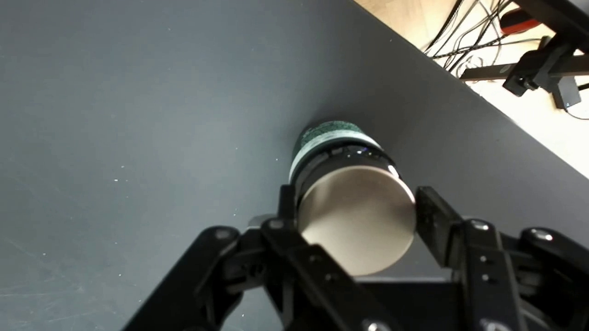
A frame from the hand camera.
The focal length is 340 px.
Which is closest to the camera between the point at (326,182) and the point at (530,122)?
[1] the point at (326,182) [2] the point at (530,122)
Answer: [1] the point at (326,182)
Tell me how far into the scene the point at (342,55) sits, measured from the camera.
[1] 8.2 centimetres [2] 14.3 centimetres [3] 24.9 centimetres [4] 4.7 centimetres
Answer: [3] 24.9 centimetres
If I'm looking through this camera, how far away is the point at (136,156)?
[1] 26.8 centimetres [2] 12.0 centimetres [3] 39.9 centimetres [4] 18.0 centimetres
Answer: [1] 26.8 centimetres
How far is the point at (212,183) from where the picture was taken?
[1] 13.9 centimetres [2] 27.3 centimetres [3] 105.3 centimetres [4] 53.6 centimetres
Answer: [2] 27.3 centimetres
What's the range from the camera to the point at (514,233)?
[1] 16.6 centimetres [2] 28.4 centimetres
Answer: [2] 28.4 centimetres
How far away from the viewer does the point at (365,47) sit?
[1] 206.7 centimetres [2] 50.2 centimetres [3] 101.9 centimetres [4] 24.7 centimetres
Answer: [4] 24.7 centimetres
